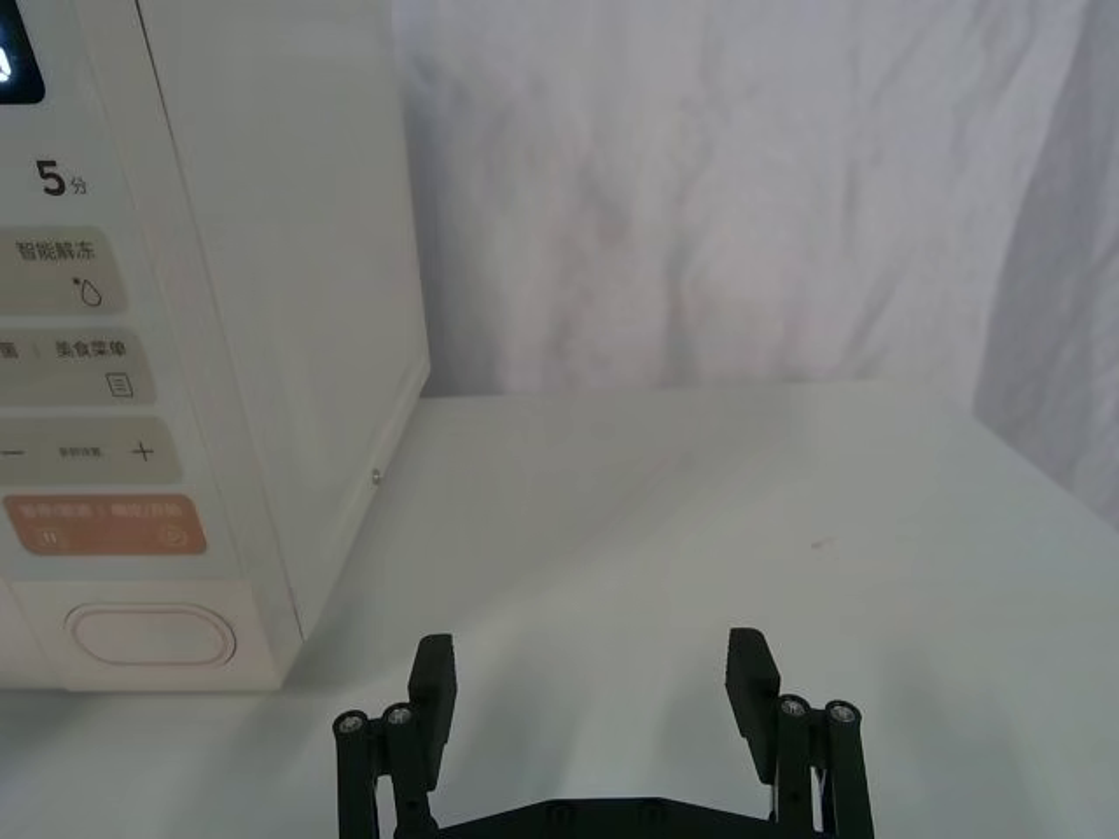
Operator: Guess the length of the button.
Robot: Probably 55 mm.
